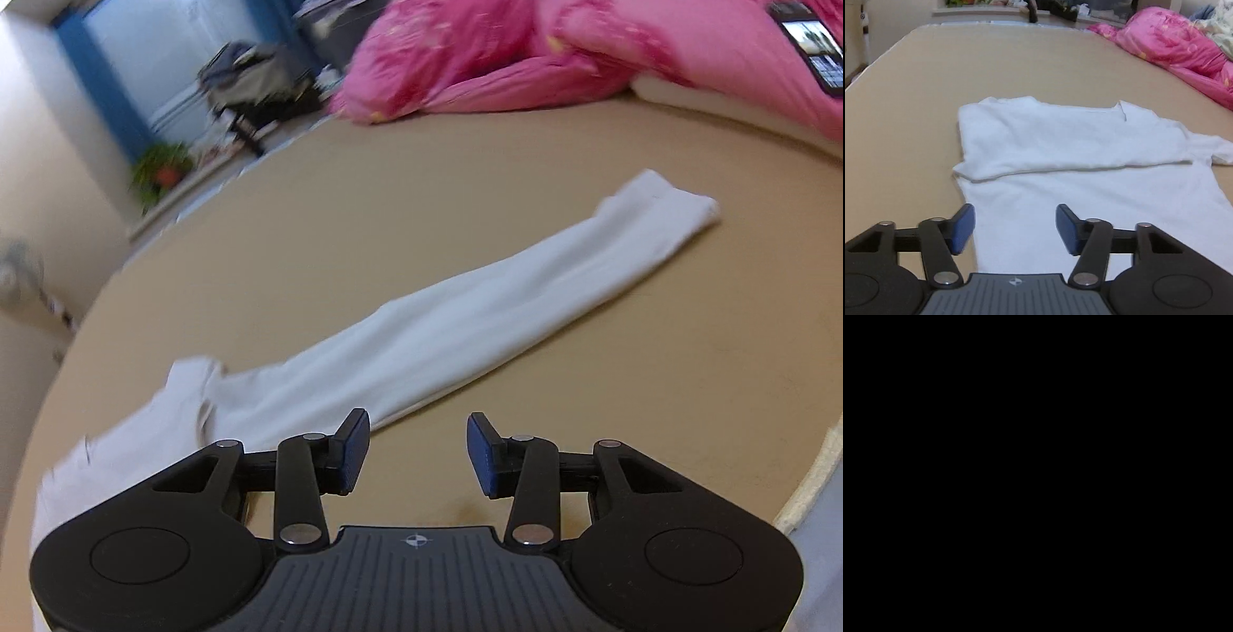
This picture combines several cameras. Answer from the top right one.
depth from camera for the pink quilt at pixel <1184, 44>
(in millimetres) Return JSON.

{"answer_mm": 927}

What's the camera's distance to the white shirt at pixel <1088, 188>? (in millimetres) Return JSON.

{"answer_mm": 321}

How far off is pixel <871, 134> from whoever took this picture? (in millimetres) Return JSON.

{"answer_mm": 349}

What distance is there between the white shirt at pixel <1088, 188> and the pink quilt at pixel <1184, 44>? (in millimetres) Return JSON.

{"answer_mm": 1084}

Pixel <954, 40>: less than 2000mm from camera? Return JSON.

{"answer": true}

For the log: distance between pixel <954, 40> and pixel <863, 25>? (in millimetres) Return JSON.

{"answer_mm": 1146}

Ranking pixel <863, 25> and pixel <1161, 34> by distance from the camera, which comes out farther? Return JSON.

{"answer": "pixel <863, 25>"}

What's the depth to pixel <1184, 199>? (in millimetres) Return JSON.

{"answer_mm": 327}

